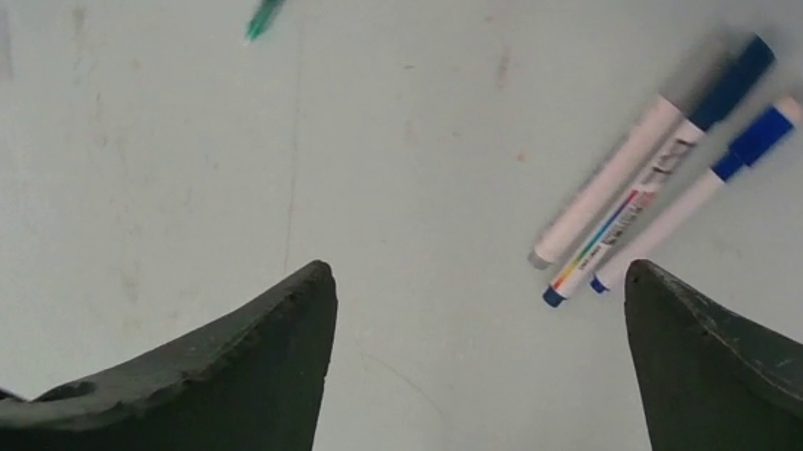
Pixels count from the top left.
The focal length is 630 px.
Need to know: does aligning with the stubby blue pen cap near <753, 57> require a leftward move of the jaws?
no

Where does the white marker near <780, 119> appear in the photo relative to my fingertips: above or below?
The white marker near <780, 119> appears above the fingertips in the photo.

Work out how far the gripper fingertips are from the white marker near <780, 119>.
That's about 157 mm.

